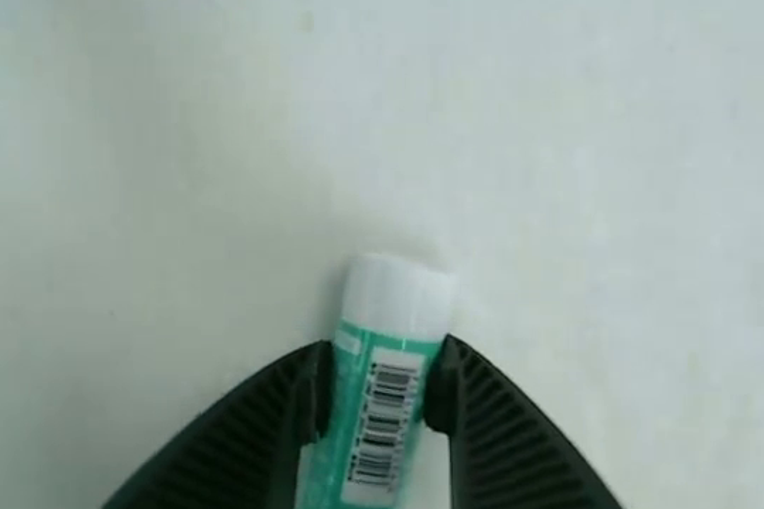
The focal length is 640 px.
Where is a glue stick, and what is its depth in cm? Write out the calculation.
Pixel: (396, 311)
Opposite edges: (328, 424), (416, 444)
Apparent size = √((416 − 328)² + (444 − 424)²) = 90 px
True size ≈ 1.9 cm
Depth = focal length × true size ÷ apparent size = 640 × 1.9 ÷ 90 = 13.5 cm
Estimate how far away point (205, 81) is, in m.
0.14
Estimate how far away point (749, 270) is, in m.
0.13
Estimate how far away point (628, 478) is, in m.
0.14
